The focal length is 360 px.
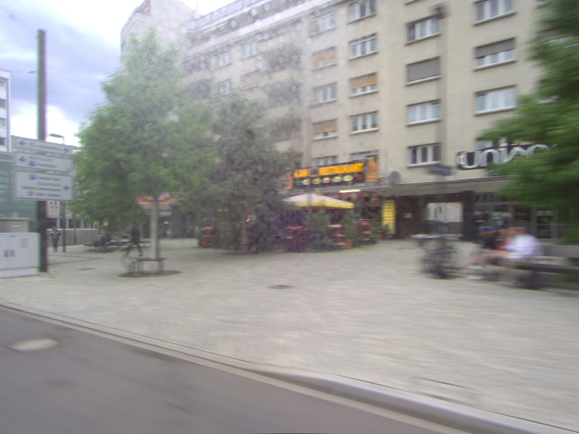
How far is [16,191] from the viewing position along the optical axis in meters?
11.8

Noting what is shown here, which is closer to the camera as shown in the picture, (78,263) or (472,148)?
(78,263)

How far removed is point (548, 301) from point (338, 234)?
39.4 feet

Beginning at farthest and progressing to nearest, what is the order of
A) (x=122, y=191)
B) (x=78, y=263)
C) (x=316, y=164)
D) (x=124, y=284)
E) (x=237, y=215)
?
(x=316, y=164) > (x=237, y=215) > (x=78, y=263) > (x=122, y=191) > (x=124, y=284)

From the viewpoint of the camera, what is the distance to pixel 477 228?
1973cm

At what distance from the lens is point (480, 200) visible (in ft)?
88.5

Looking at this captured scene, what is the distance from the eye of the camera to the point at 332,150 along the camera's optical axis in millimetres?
28115

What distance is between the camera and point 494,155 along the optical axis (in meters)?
19.9

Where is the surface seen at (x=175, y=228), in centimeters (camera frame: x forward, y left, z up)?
(3655, 1171, -110)

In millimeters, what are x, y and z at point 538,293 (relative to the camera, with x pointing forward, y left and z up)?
(7347, -5174, -1522)

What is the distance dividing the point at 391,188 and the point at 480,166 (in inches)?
202

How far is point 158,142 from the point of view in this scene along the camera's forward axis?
37.1 feet

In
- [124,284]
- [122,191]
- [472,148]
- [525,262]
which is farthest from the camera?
[472,148]

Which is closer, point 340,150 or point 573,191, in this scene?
point 573,191

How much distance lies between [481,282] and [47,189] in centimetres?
1392

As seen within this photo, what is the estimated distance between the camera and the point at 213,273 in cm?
1141

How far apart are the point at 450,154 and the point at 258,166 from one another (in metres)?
13.2

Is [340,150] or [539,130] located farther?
[340,150]

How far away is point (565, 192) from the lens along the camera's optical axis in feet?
26.8

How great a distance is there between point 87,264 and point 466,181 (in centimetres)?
2184

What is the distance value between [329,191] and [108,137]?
1955cm

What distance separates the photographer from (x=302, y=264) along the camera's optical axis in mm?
13332

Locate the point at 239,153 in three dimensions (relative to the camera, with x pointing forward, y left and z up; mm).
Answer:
(15942, 2264, 2734)
